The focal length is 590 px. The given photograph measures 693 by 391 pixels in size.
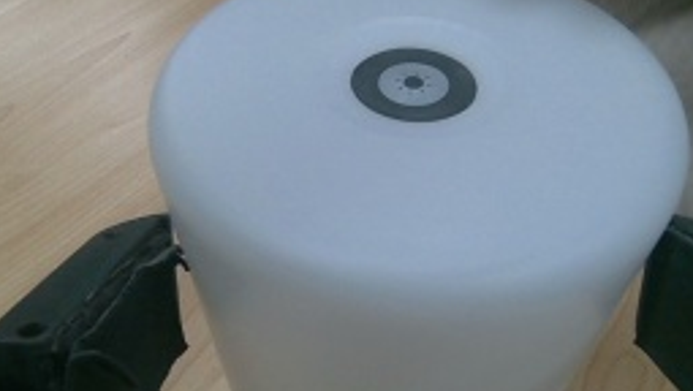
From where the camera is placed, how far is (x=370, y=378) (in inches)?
2.94

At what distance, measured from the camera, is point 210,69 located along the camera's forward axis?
3.15 inches

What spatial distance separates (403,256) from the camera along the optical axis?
6.3 cm

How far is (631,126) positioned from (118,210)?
0.655 feet

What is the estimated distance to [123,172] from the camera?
0.243 m

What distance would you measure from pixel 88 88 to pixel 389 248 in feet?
0.844

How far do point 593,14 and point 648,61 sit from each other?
0.46 inches

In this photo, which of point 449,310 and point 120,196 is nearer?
point 449,310

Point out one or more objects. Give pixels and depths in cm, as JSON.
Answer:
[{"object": "cylinder", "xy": [409, 264], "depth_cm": 6.3}]

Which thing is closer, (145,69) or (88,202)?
(88,202)

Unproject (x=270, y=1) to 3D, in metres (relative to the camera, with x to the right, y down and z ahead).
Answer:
(-0.012, -0.029, 0.090)

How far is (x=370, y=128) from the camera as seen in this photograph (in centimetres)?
7.3

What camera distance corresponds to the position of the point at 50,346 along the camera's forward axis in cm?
6.2

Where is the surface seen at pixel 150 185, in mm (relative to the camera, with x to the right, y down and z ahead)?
(-79, -4, 238)

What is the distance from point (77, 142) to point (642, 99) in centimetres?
23.6

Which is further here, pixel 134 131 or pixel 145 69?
pixel 145 69

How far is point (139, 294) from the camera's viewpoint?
8.0 cm

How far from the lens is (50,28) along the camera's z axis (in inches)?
12.34
